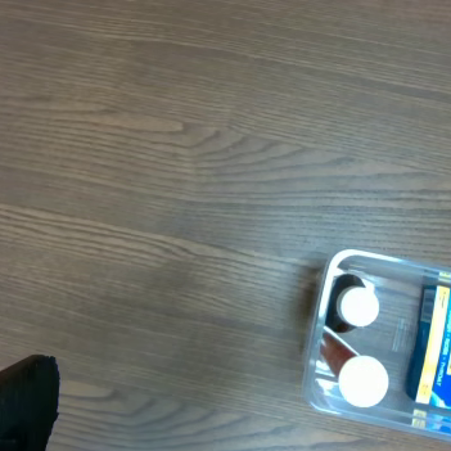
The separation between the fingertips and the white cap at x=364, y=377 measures 21.5 cm.
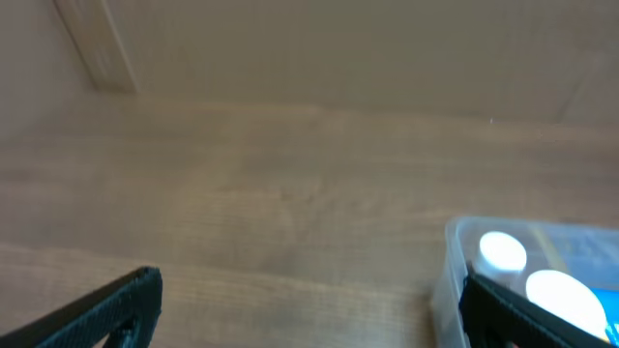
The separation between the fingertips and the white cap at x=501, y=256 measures 17.0 cm.
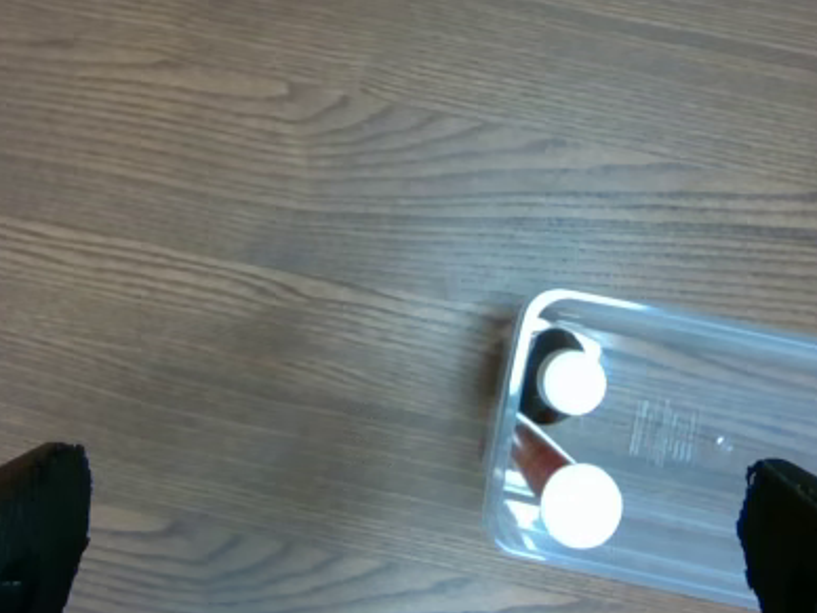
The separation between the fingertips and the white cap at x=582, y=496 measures 21.7 cm.
